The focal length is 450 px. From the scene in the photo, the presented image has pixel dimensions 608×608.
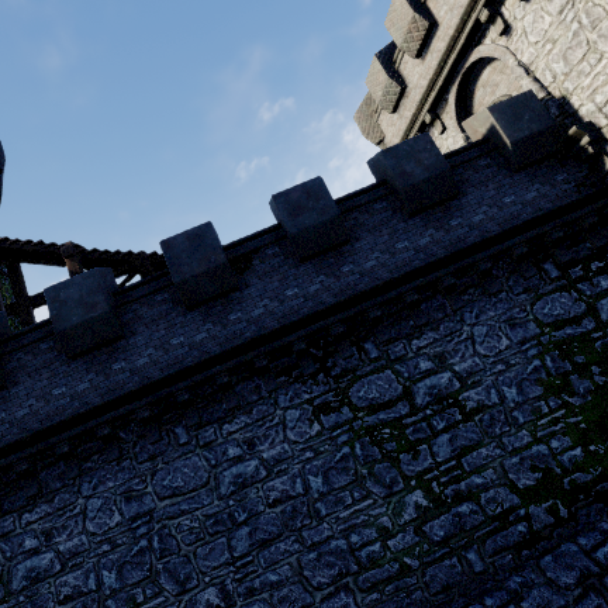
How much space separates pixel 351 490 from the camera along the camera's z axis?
10.2 metres

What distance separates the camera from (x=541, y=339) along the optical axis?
11.1m

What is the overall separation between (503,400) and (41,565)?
11.2 metres

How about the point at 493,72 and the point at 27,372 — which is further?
the point at 493,72

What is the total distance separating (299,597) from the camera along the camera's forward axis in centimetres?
966

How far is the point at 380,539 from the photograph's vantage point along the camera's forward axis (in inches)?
391

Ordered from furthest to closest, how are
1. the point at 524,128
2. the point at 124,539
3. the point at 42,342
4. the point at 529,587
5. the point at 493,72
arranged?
1. the point at 493,72
2. the point at 524,128
3. the point at 42,342
4. the point at 124,539
5. the point at 529,587

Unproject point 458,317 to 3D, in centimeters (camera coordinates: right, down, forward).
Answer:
(380, 33, 1129)

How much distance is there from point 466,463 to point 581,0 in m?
11.0

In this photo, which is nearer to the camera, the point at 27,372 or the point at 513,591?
the point at 513,591

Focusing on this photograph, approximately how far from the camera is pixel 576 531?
32.3 ft

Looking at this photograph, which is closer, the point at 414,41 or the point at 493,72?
the point at 493,72

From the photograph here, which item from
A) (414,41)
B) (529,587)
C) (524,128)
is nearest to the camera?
(529,587)

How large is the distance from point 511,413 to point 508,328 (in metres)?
2.02

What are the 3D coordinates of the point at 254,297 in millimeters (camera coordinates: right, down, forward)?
(-1241, -153, 11025)

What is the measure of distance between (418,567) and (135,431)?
7.06 metres

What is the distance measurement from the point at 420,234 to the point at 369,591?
26.9 ft

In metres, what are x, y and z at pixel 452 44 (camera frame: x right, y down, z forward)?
(4.58, -8.04, 14.09)

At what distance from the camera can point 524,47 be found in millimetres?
12411

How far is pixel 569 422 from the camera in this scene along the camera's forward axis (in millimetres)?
10543

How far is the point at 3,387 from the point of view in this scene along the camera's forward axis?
34.2 feet

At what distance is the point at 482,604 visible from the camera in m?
9.32

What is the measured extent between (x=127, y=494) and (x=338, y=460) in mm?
4945
